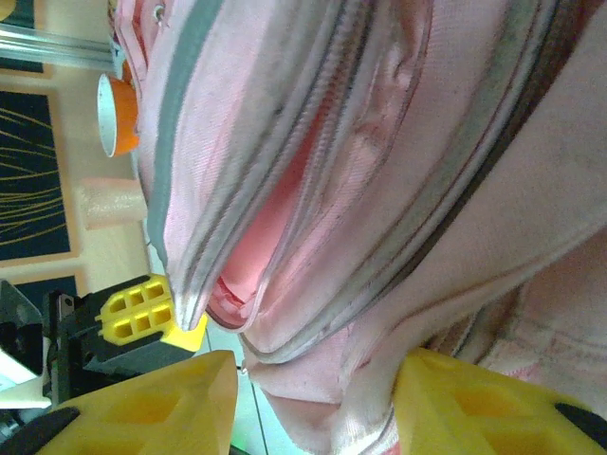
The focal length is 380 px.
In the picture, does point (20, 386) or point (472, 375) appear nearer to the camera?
point (472, 375)

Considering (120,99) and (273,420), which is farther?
(120,99)

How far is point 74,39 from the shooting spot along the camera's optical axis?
72.6 cm

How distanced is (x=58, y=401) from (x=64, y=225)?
22.09 inches

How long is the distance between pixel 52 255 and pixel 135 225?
14.8 centimetres

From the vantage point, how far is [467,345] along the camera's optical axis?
87mm

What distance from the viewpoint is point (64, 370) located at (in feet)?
0.695

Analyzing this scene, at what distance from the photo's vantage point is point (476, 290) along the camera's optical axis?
2.92 inches

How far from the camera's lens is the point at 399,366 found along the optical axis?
3.29 inches

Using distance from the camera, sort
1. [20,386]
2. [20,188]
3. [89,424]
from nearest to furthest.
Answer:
[89,424] → [20,386] → [20,188]

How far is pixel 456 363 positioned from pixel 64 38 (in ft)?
2.958

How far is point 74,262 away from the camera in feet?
2.186

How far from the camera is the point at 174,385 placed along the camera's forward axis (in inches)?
2.86

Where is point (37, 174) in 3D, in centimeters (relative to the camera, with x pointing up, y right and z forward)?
(10.2, -47.8, 66.6)

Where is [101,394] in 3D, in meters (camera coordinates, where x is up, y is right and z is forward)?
(-0.031, -0.038, 0.070)

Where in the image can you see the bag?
(370, 379)

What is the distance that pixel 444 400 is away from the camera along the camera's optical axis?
6.5cm

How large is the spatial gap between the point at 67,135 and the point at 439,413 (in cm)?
82.9
